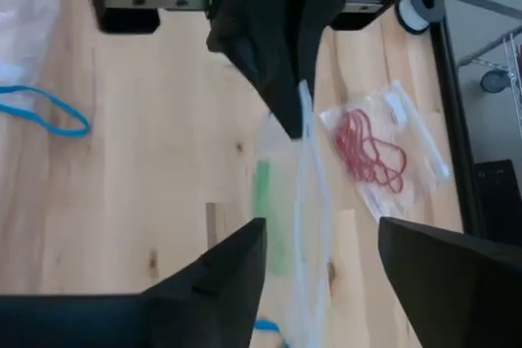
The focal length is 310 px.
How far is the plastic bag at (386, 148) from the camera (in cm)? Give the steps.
Actual size ~ 15.8 cm
Edges: (359, 99), (416, 201)
Apparent size = sqrt((416 - 359)**2 + (201 - 99)**2) = 117 px
Depth = focal length * actual size / apparent size = 310 * 15.8 / 117 = 41.9 cm
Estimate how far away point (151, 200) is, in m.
0.297
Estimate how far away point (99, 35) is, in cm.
30.5
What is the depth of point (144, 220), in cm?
29.1
